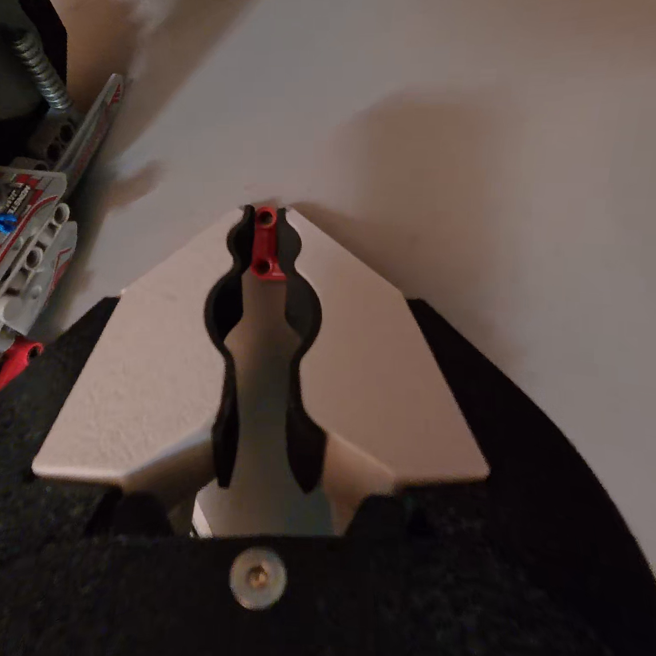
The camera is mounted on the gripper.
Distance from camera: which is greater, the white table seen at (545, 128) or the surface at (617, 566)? The white table seen at (545, 128).
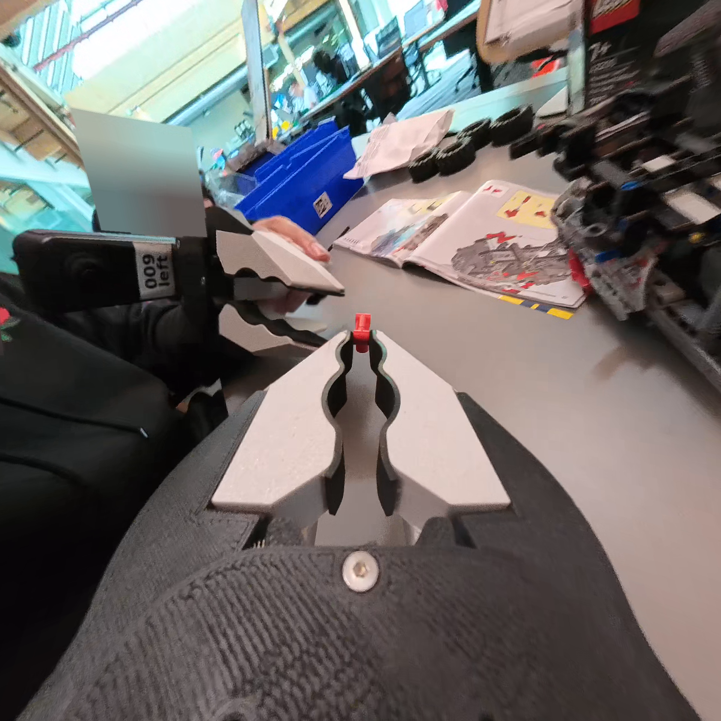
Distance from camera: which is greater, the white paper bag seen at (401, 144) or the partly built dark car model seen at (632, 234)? The white paper bag.
